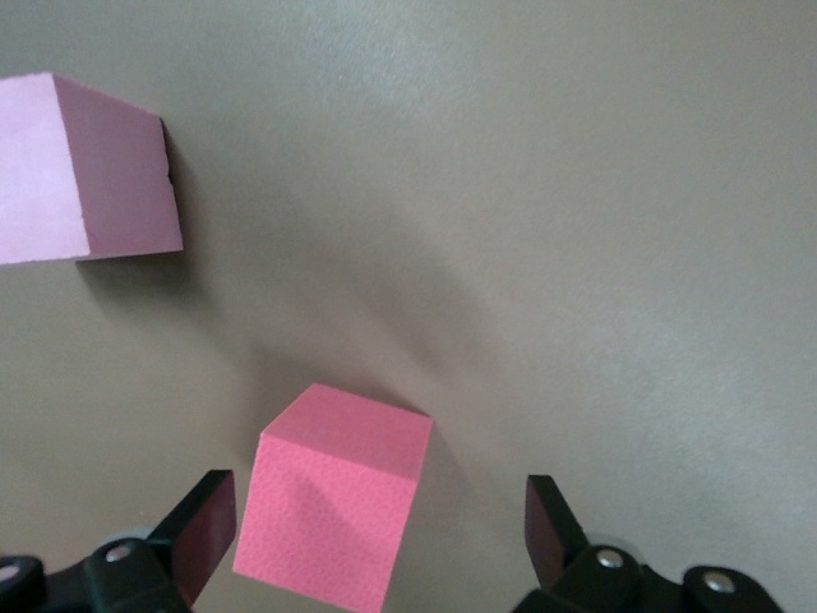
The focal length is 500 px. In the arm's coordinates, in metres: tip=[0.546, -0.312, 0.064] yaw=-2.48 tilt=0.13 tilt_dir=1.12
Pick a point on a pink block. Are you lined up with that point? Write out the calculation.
Pink block: pixel (338, 460)
Spot straight below the gripper: (386, 484)
Error right in the image ≈ -0.017 m
Error up in the image ≈ 0.009 m
Image right, in the arm's axes = (cos(yaw), sin(yaw)) = (cos(-2.48), sin(-2.48)) = (-0.789, -0.614)
Image up, in the arm's axes = (-sin(yaw), cos(yaw)) = (0.614, -0.789)
Move = error right × image right + error up × image up = -0.017 × (-0.789, -0.614) + 0.009 × (0.614, -0.789) = (0.019, 0.003) m
New position = tip + move = (0.546, -0.312) + (0.019, 0.003) = (0.565, -0.309) m
Length of the move = √(0.019² + 0.003²) = 0.019 m
Lined up (within 0.02 m)? 0.019 < 0.02, so yes
